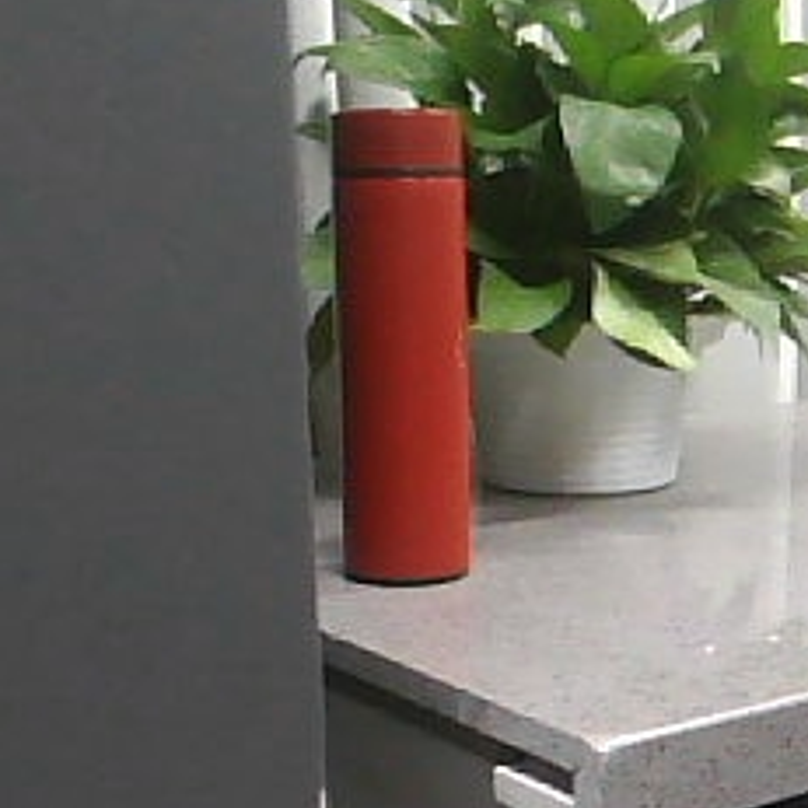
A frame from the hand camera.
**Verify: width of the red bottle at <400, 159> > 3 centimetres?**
Yes

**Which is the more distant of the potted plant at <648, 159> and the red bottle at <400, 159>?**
I'd go with the potted plant.

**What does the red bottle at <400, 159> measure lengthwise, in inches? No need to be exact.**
Around 10 inches long.

